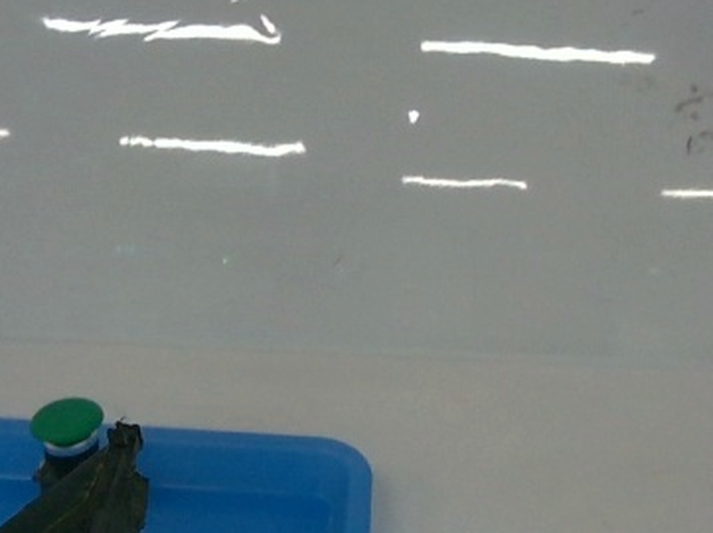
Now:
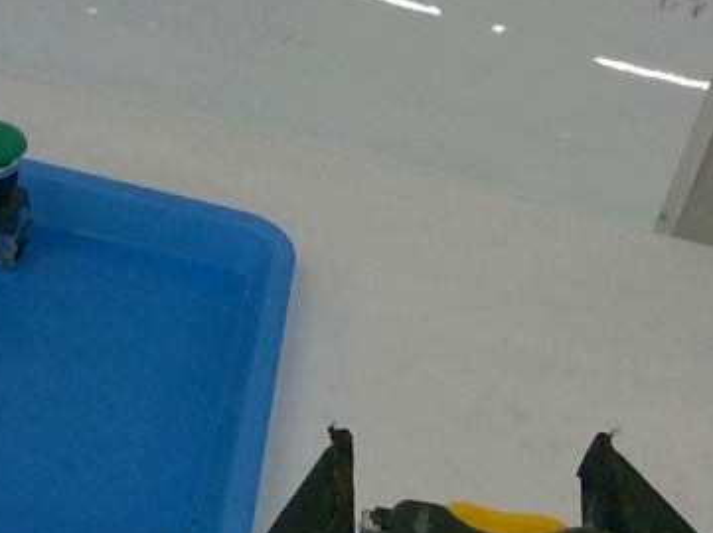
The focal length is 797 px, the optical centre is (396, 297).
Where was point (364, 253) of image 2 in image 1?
[444, 453]
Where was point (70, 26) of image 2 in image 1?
[141, 289]
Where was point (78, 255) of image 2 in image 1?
[165, 509]
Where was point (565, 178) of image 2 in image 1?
[636, 334]
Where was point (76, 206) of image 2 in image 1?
[158, 461]
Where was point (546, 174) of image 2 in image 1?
[615, 334]
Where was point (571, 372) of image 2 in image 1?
out of view
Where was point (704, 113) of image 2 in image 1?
out of view
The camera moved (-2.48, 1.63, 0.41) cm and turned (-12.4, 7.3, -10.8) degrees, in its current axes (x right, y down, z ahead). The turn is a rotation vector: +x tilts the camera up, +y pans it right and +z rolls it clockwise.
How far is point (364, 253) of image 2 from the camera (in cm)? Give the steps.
Match in image 1: (444, 453)
Lens distortion: small
Corrected for the turn = (444, 453) rotated by (12.4, -7.3, 10.8) degrees = (329, 276)
Parallax in x = 329 - 364 = -35 px
Pixels from centre = 329 - 396 = -67 px
Depth = (focal length * move right - pixels from centre * move ahead) / parallax = (797 * (-2.48) - (-67) * 0.41) / (-35) = (-1976.56 - (-27.47)) / (-35) = -1949.09 / (-35) = 55.7 cm
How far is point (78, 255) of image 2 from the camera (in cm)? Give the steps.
Match in image 1: (165, 509)
Lens distortion: small
Corrected for the turn = (165, 509) rotated by (12.4, -7.3, 10.8) degrees = (38, 281)
Parallax in x = 38 - 78 = -40 px
Pixels from centre = 38 - 396 = -358 px
Depth = (focal length * move right - pixels from centre * move ahead) / parallax = (797 * (-2.48) - (-358) * 0.41) / (-40) = (-1976.56 - (-146.78)) / (-40) = -1829.78 / (-40) = 45.7 cm
